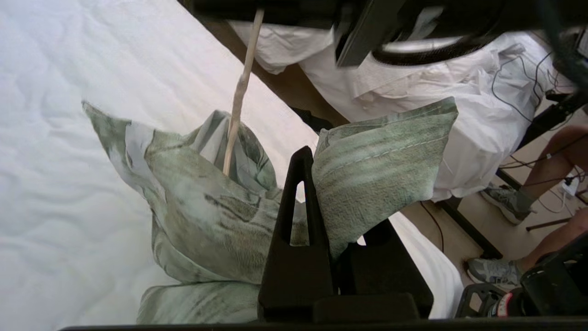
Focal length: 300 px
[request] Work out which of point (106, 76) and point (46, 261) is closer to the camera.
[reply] Point (46, 261)
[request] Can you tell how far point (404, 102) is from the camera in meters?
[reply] ~0.939 m
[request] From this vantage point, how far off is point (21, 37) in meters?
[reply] ~0.537 m
